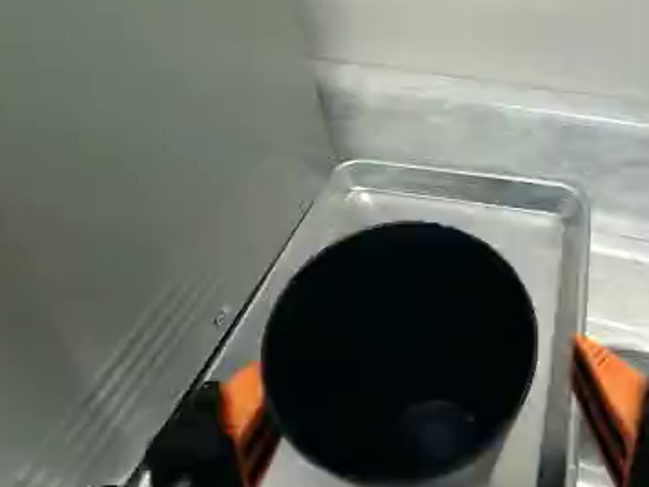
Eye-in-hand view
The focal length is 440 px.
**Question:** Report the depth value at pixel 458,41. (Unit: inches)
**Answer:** 13.2 in from the camera.

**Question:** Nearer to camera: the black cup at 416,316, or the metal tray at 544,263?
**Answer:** Pretty sure it's the black cup.

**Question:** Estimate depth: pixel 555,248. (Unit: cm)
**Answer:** Its depth is about 32.9 cm.

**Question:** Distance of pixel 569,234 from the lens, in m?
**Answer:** Depth: 0.327 m.

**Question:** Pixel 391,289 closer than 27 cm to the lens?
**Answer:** yep

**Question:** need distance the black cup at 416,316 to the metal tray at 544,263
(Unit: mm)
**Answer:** It's about 190 mm.

